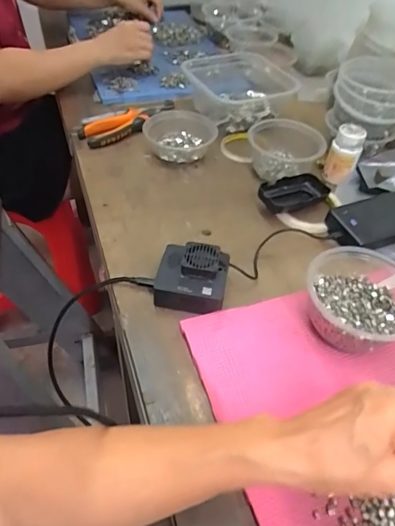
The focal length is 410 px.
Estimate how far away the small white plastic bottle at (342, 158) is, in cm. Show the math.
Opposite edges: (356, 124), (332, 184)
Actual size: about 9.8 cm
Apparent size = sqrt((356 - 332)^2 + (184 - 124)^2) = 65 px
Distance from the camera = focal length * actual size / apparent size = 410 * 9.8 / 65 = 61.8 cm
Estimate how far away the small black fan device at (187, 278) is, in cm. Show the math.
Opposite edges: (154, 278), (226, 278)
Actual size: about 8.3 cm
Apparent size = 226 - 154 = 72 px
Distance from the camera = focal length * actual size / apparent size = 410 * 8.3 / 72 = 47.3 cm
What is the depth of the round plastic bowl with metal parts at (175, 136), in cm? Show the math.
Opposite edges: (142, 133), (218, 133)
Actual size: about 12.3 cm
Apparent size = 218 - 142 = 76 px
Distance from the camera = focal length * actual size / apparent size = 410 * 12.3 / 76 = 66.4 cm
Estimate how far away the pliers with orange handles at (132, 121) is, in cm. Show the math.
Opposite edges: (77, 131), (174, 106)
Actual size: about 17.5 cm
Apparent size = sqrt((174 - 77)^2 + (131 - 106)^2) = 100 px
Distance from the camera = focal length * actual size / apparent size = 410 * 17.5 / 100 = 71.8 cm
